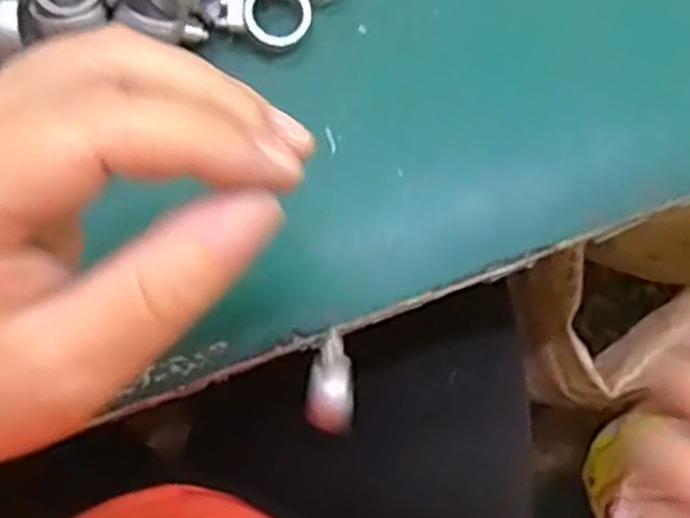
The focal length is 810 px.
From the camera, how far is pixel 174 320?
17.1 centimetres

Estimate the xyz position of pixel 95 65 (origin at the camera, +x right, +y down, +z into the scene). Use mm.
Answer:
(-51, -40, 164)

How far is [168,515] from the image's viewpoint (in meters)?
0.37

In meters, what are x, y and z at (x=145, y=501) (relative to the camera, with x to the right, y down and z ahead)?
(-0.087, 0.104, 0.369)

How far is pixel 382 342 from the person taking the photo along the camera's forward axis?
0.38 meters

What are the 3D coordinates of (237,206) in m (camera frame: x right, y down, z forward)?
(-0.022, -0.011, 0.169)

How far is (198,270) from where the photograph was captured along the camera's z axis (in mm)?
170

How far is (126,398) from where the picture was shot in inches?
11.58

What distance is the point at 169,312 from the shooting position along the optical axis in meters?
0.17

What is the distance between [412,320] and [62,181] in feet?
0.83

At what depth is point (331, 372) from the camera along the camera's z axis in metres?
0.29

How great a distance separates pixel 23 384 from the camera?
0.16 meters

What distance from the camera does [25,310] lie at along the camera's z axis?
16.4cm
